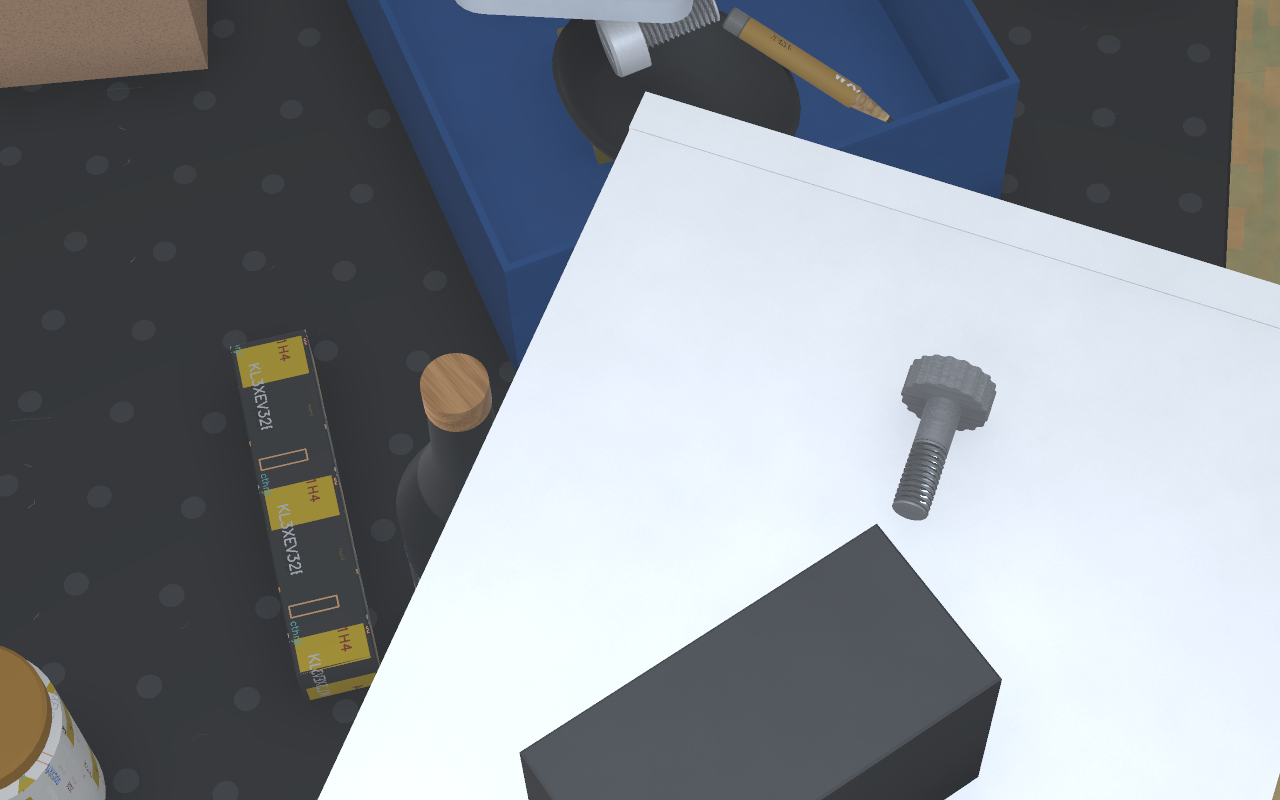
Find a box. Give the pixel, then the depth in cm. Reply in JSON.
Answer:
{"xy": [305, 516], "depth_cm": 141.0}

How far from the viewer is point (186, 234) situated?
1541mm

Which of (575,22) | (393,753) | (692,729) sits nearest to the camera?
(692,729)

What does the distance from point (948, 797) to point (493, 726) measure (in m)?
0.140

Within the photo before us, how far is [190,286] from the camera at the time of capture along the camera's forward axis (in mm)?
1524

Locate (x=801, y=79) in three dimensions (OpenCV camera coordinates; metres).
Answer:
(0.096, -0.191, 1.576)

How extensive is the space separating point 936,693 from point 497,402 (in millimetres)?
775

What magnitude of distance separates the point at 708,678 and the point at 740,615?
0.069ft

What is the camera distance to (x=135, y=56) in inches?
62.11

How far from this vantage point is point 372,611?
4.671 feet

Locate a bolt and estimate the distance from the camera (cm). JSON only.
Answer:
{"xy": [941, 413], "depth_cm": 83.7}

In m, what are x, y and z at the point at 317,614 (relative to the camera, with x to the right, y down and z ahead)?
(-0.169, 0.112, 1.383)

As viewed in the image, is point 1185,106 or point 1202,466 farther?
point 1185,106

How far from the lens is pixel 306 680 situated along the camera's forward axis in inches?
54.19

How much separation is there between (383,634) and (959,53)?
1.508ft

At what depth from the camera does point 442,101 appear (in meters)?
1.576

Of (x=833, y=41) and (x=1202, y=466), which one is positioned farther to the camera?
(x=833, y=41)

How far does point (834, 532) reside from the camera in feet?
2.758

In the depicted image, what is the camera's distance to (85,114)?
1.583m
